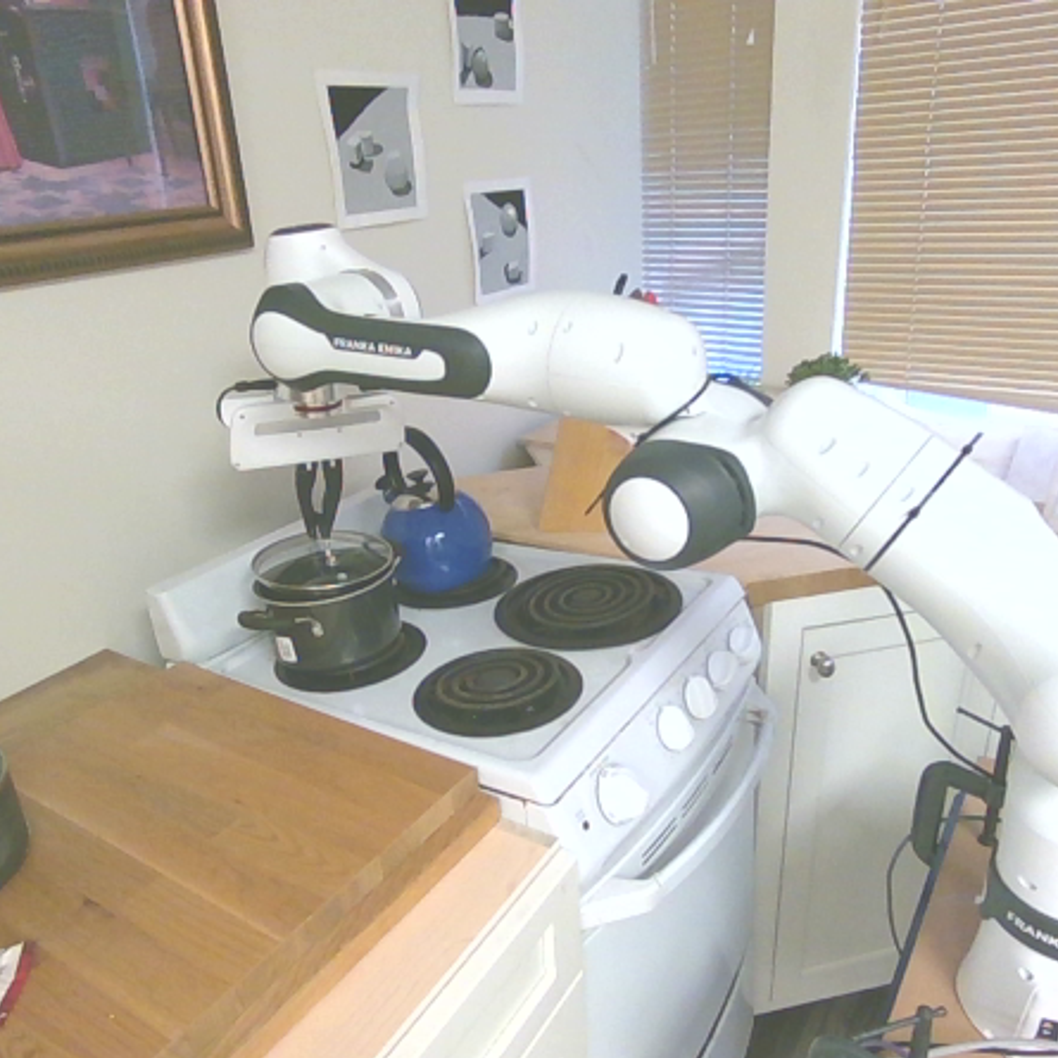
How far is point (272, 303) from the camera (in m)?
0.85
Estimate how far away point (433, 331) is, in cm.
79.1
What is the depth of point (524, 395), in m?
0.81
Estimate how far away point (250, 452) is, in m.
1.04
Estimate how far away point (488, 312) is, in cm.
79.6
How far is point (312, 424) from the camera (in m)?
1.05
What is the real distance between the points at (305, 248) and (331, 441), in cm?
21.7
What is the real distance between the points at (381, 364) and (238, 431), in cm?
26.9
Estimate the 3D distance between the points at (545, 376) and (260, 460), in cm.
40.3
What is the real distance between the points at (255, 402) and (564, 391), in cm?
39.8
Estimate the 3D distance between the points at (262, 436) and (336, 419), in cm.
8.3
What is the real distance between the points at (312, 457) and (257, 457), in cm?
6.1
